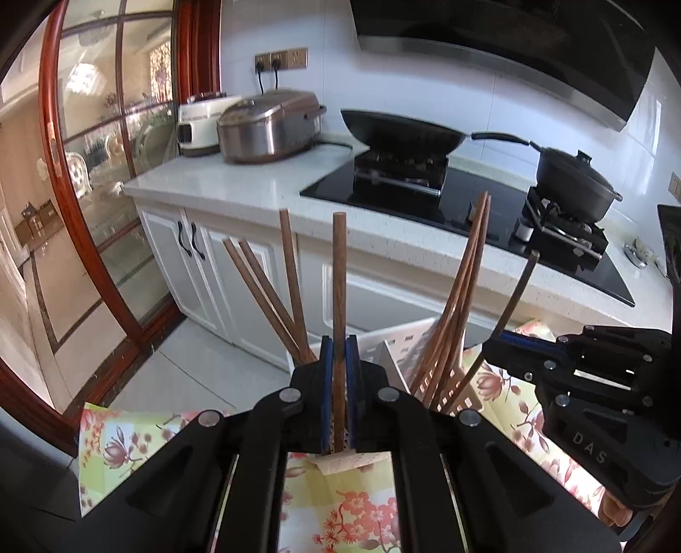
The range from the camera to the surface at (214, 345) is 112.5 centimetres.
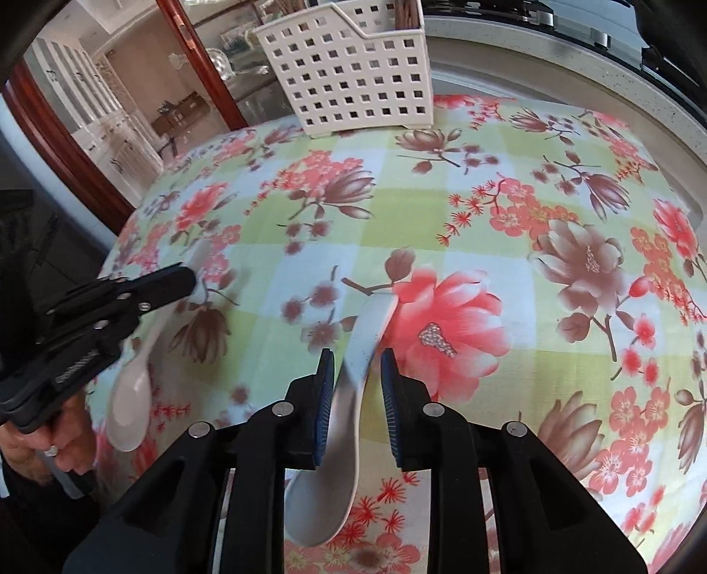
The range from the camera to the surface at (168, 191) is 33.3 centimetres.
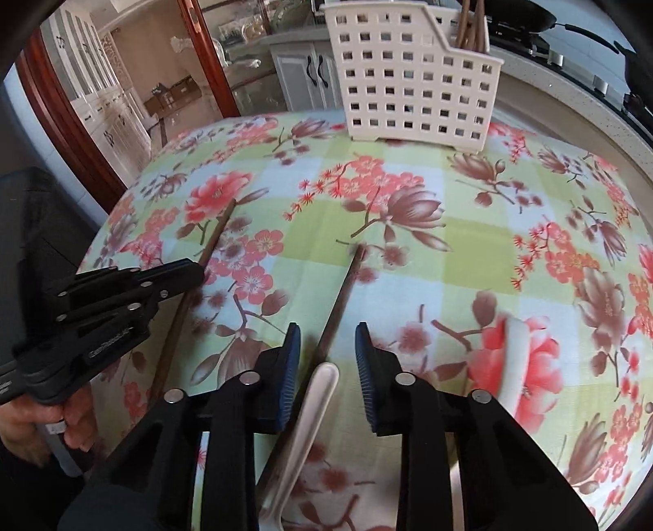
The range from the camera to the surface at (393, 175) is 19.9 centimetres.
